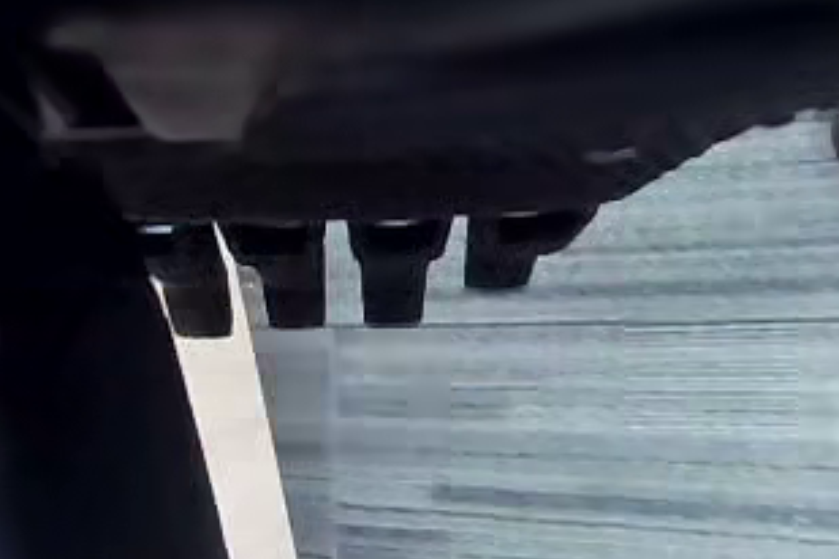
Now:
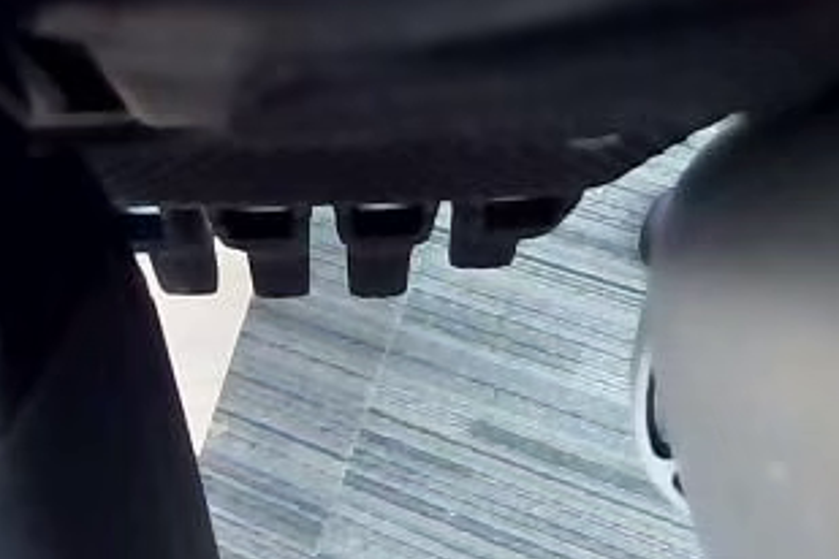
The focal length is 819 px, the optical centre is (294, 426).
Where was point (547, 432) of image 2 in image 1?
[508, 481]
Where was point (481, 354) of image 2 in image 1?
[423, 427]
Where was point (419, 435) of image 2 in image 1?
[395, 517]
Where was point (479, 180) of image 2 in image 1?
on the gripper
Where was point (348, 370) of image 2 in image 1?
[313, 477]
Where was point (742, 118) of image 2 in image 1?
on the gripper
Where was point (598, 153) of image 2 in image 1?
on the gripper
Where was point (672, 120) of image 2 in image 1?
on the gripper
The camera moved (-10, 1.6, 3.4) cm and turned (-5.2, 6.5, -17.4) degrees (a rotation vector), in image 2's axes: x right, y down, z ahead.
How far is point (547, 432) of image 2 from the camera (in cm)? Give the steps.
Same point in image 1: (508, 481)
Lens distortion: small
With the camera's turn undone = (508, 481) rotated by (5.2, -6.5, 17.4) degrees = (397, 453)
Shift in x = 397 - 547 = -150 px
Pixels from centre = 397 - 294 = 103 px
Depth = (focal length * move right - pixels from centre * move ahead) / shift = (819 * (-10) - 103 * 3.4) / (-150) = (-8190 - 350.2) / (-150) = -8540.2 / (-150) = 56.9 cm
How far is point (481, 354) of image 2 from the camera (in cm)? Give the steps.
Same point in image 1: (423, 427)
Lens distortion: small
With the camera's turn undone = (423, 427) rotated by (5.2, -6.5, 17.4) degrees = (336, 378)
Shift in x = 336 - 481 = -145 px
Pixels from centre = 336 - 294 = 42 px
Depth = (focal length * move right - pixels from centre * move ahead) / shift = (819 * (-10) - 42 * 3.4) / (-145) = (-8190 - 142.8) / (-145) = -8332.8 / (-145) = 57.5 cm
